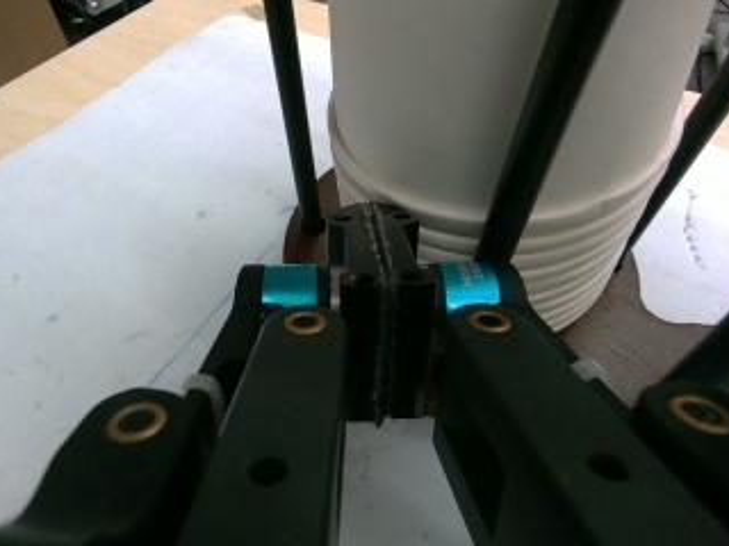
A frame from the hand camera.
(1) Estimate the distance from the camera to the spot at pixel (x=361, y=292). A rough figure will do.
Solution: 8 centimetres.
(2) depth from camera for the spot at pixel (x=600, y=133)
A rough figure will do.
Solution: 9 centimetres.
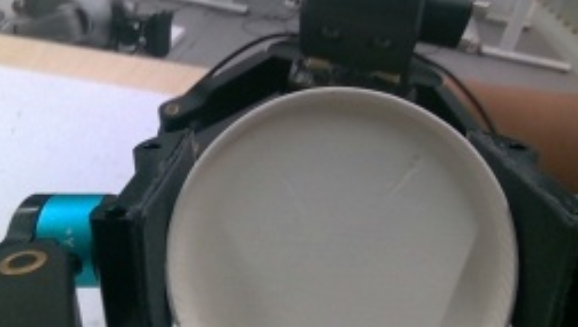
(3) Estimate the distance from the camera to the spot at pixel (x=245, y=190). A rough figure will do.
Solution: 9 centimetres.
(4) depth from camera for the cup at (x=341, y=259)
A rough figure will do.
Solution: 8 centimetres.
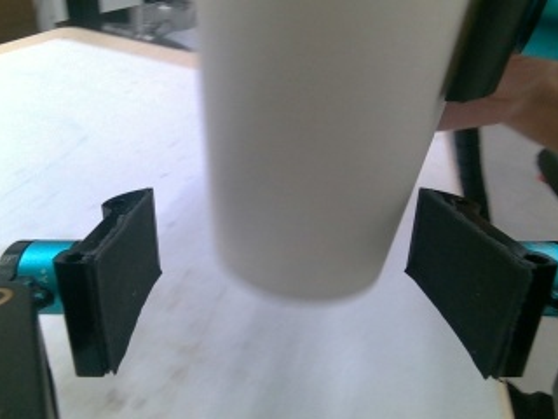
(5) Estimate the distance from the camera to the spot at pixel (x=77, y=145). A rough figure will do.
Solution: 29 centimetres.
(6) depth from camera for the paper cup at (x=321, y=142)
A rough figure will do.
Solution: 9 centimetres.
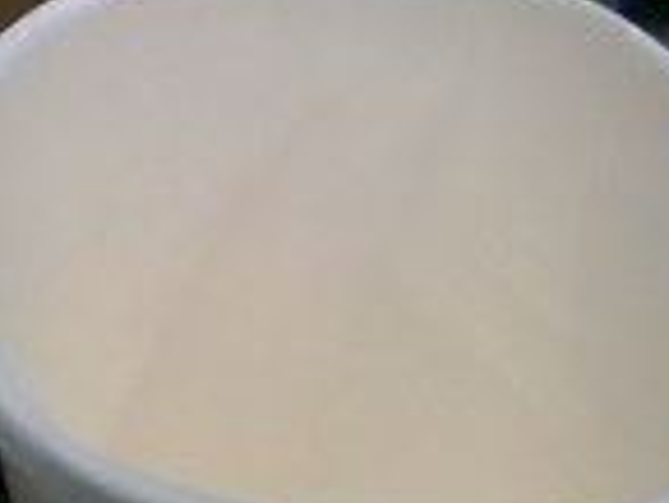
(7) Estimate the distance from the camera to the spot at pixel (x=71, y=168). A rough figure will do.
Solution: 9 centimetres.
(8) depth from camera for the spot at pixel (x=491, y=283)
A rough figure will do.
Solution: 10 centimetres.
